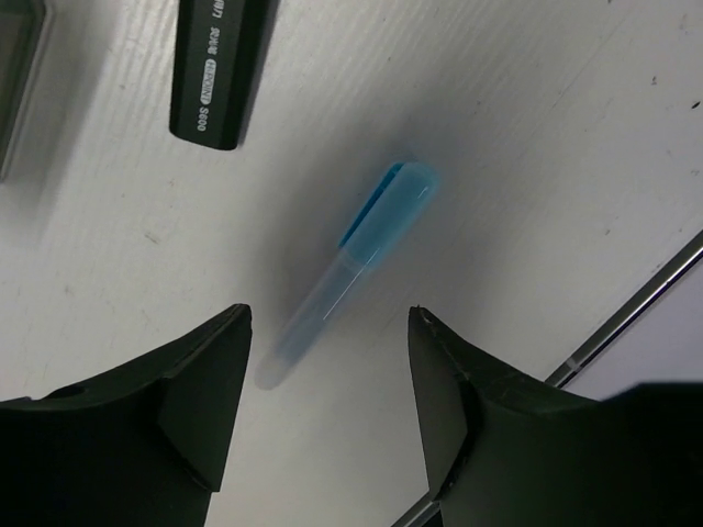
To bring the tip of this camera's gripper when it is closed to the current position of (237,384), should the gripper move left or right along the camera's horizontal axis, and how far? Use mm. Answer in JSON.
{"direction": "left", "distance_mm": 27}

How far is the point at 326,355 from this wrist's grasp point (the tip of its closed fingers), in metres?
0.066

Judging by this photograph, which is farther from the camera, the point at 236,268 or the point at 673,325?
the point at 673,325

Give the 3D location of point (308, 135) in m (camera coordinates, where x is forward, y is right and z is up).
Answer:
(0.159, -0.013, 0.049)

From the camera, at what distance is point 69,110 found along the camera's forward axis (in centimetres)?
15.1

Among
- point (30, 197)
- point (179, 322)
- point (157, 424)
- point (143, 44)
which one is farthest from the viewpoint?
point (179, 322)

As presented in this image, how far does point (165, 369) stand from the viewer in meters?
0.089

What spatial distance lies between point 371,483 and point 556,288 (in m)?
0.159

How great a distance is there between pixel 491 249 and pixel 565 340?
6.9 centimetres

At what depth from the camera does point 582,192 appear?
0.571ft

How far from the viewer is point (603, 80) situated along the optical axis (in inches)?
6.05

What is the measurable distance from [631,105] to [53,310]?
0.252 meters

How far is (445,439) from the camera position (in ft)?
0.303

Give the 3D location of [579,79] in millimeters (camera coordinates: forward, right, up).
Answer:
(153, 85, 68)

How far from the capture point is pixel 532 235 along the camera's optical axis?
18.3 centimetres

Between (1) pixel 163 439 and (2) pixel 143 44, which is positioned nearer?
(1) pixel 163 439

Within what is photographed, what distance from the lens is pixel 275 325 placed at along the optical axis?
0.656 feet

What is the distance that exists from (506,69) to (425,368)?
0.358ft

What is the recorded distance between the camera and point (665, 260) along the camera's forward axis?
0.627 ft

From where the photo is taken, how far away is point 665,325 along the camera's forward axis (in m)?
0.207

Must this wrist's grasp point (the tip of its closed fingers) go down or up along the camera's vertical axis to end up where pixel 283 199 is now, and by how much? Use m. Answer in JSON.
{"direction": "up", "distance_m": 0.044}

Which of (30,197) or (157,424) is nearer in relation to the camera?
(157,424)

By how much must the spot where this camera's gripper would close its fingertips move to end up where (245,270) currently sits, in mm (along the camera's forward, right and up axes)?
(36, -37, 15)

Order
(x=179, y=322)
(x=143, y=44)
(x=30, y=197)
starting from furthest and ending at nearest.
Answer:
(x=179, y=322), (x=30, y=197), (x=143, y=44)

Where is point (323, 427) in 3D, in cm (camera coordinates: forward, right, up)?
(23.5, -1.1, -8.7)

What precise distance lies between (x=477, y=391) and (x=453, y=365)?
15mm

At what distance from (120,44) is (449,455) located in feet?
0.519
